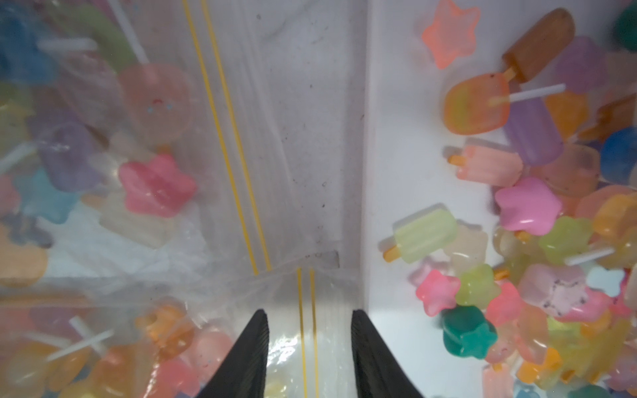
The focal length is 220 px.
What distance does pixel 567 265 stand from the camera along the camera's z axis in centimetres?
9.3

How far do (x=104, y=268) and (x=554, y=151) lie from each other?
19.4 centimetres

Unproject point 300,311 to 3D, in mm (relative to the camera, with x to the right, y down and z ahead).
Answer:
(-6, 53, 109)

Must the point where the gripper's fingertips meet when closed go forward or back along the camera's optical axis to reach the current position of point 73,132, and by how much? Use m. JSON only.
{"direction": "back", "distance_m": 0.019}

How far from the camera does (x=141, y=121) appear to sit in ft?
0.254

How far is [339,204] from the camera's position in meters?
0.100

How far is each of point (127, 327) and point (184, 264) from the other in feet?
0.114

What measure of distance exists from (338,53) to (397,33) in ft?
0.076

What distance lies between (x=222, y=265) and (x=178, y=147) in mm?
50

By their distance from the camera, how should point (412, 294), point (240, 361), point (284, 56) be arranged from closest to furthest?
point (240, 361) < point (284, 56) < point (412, 294)

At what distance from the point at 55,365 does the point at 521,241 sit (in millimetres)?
204

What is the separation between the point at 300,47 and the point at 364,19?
2.7 cm

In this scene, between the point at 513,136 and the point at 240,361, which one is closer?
the point at 240,361

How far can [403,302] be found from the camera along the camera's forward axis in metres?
0.110

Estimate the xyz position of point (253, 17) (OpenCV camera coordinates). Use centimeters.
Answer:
(-2.2, -6.2, 8.3)

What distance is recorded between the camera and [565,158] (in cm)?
9.3

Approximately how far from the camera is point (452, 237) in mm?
103

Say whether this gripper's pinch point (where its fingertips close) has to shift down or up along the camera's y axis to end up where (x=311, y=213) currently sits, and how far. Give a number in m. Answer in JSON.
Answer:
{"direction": "up", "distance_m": 0.043}

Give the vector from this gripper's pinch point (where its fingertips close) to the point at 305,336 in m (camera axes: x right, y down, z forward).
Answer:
(-0.004, 0.016, 0.017)

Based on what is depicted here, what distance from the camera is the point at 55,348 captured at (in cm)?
9.1

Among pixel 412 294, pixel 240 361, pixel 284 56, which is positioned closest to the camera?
pixel 240 361

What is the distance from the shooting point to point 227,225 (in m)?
0.094

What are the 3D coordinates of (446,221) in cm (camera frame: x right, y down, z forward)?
(6.0, 1.1, 10.1)

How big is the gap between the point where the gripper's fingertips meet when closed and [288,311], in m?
0.019

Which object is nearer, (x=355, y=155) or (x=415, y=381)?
(x=355, y=155)

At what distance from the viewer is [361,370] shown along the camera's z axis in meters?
0.083

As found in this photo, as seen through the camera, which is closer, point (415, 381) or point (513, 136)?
point (513, 136)
